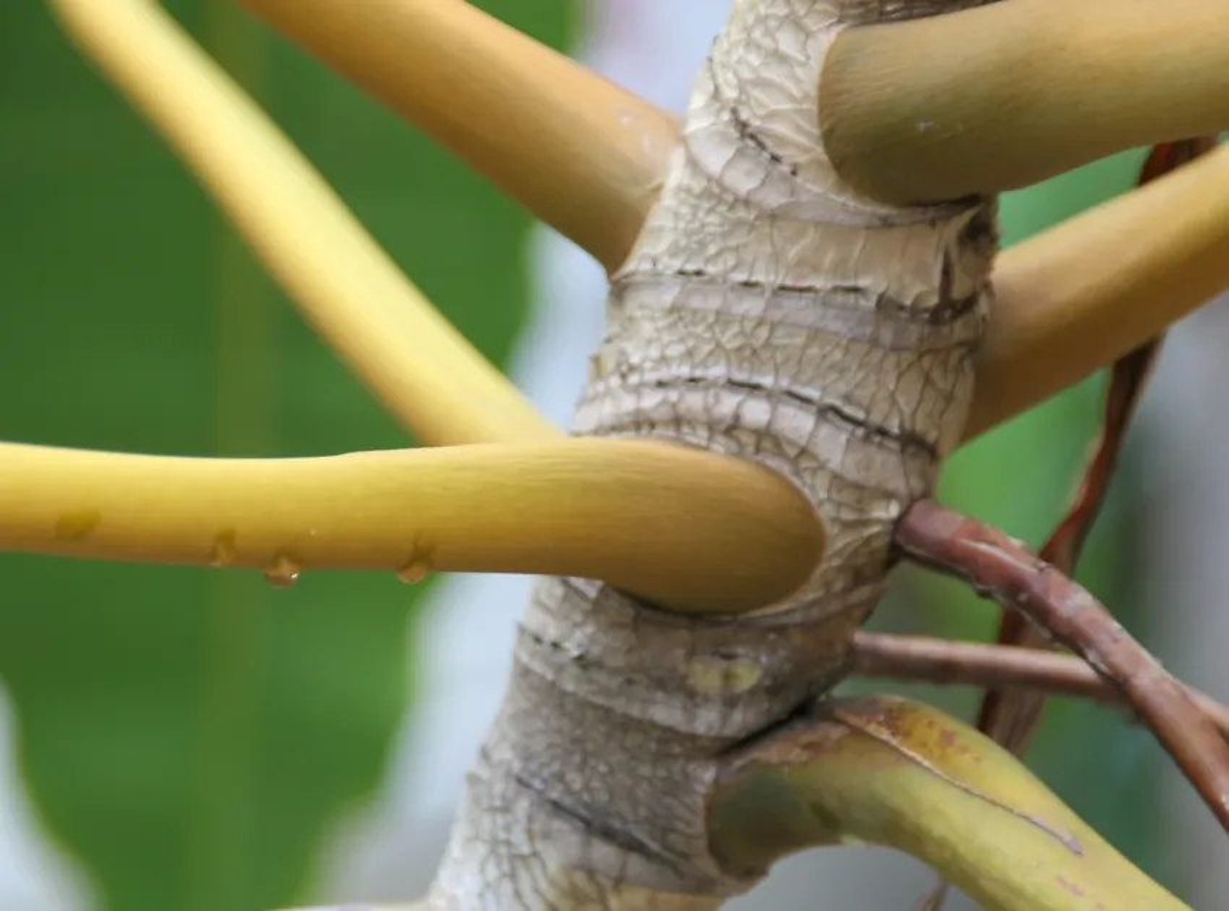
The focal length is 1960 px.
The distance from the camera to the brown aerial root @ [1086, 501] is 337 mm.
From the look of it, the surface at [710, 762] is 300 mm from the camera.
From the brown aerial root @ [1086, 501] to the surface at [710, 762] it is 85 mm.
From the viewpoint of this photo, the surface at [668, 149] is 304 mm away.
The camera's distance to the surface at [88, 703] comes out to 448 mm.
